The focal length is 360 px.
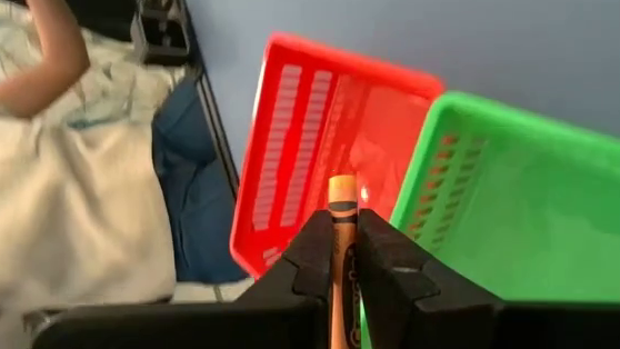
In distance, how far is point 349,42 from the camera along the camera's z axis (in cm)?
23.8

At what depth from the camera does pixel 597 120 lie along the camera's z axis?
150 millimetres

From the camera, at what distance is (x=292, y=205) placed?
273 mm

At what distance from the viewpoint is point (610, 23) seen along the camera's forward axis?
143 mm

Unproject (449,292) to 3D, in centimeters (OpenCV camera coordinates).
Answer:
(2.3, 2.0, 6.0)

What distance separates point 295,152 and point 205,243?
0.403 meters

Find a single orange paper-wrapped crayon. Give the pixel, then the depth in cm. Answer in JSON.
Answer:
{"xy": [342, 267], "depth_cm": 9.1}

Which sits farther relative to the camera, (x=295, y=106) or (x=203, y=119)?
(x=203, y=119)

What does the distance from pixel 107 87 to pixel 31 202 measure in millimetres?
1604

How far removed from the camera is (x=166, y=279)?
65.5 centimetres

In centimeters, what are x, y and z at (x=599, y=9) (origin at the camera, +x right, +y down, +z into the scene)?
(12.0, -6.8, 14.5)

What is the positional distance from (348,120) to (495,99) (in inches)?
3.65

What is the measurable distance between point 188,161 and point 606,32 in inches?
24.04

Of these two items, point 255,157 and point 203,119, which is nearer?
point 255,157

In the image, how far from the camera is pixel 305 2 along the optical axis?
0.856 feet

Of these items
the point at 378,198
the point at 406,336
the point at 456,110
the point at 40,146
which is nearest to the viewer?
the point at 406,336

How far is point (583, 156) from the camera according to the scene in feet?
0.481

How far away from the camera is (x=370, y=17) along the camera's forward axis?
0.733 feet
